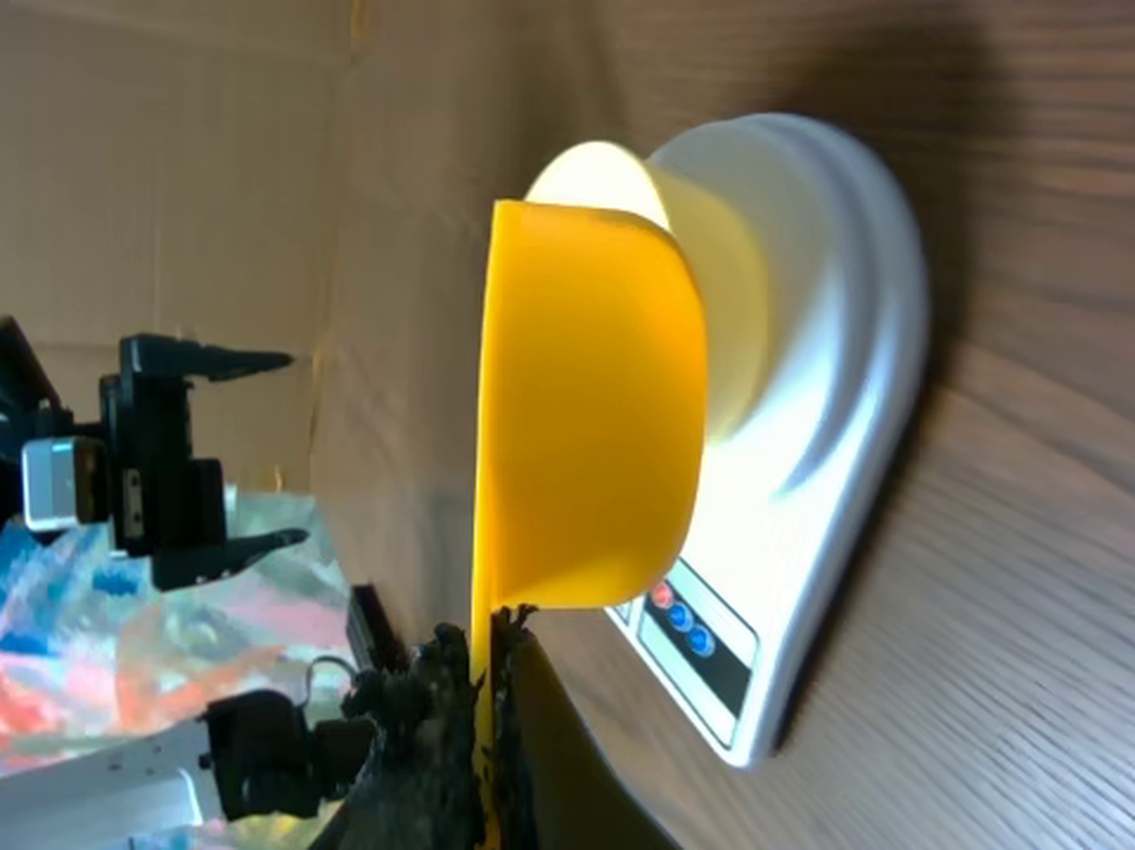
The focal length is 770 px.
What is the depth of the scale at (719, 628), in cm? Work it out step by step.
Actual span ≈ 18.3 cm
Edge pixels: (705, 126), (807, 651)
Span in the image = √((807 − 705)² + (651 − 126)²) = 535 px
Distance from the camera = focal length × actual span / span in the image = 770 × 18.3 / 535 = 26.3 cm
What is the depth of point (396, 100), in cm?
75.3
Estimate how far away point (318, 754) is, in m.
0.595
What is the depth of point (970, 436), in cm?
21.6
